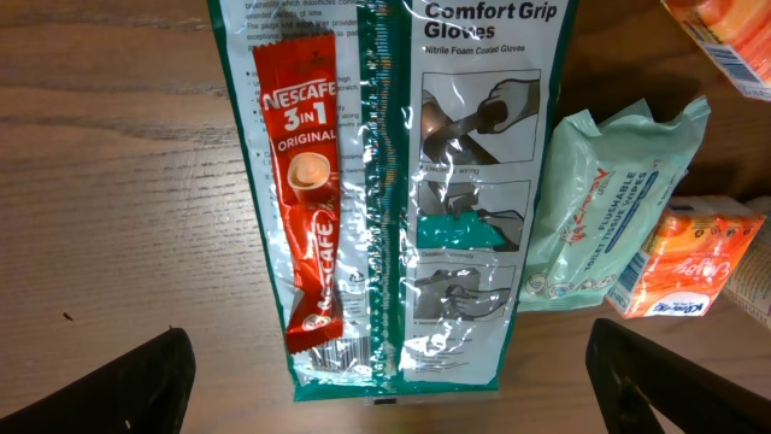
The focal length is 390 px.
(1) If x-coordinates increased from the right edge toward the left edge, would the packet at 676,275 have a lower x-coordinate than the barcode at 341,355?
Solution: Yes.
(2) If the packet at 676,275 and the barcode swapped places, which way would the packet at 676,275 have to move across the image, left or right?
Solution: Left.
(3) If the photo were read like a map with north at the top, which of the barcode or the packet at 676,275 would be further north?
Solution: The packet.
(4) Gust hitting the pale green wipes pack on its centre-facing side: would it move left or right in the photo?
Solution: Right.
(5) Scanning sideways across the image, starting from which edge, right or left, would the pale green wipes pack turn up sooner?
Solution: Right.
